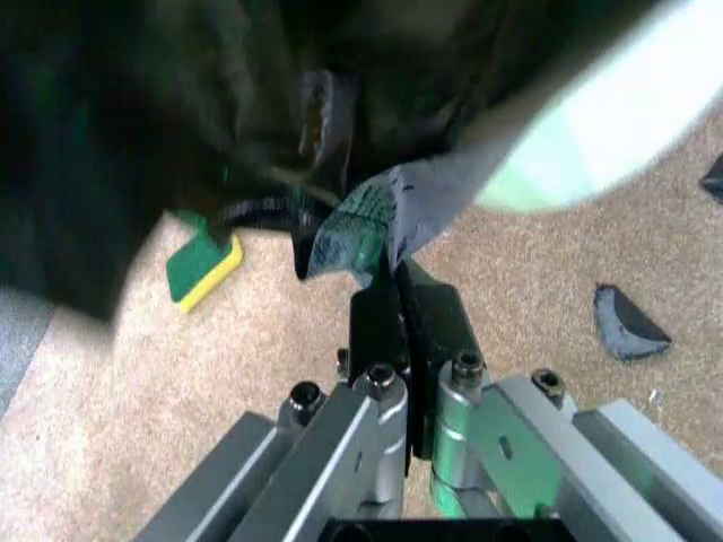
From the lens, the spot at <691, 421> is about 32.4 centimeters away.
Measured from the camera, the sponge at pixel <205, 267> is 55.8 centimeters away.
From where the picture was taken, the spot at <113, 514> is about 48.1 centimeters away.
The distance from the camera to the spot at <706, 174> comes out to 39.1 centimeters.
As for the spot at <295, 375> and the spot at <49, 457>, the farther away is the spot at <49, 457>.
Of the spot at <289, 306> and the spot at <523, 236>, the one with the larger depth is the spot at <289, 306>.
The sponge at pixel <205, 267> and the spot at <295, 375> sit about 20.4 centimeters from each other.
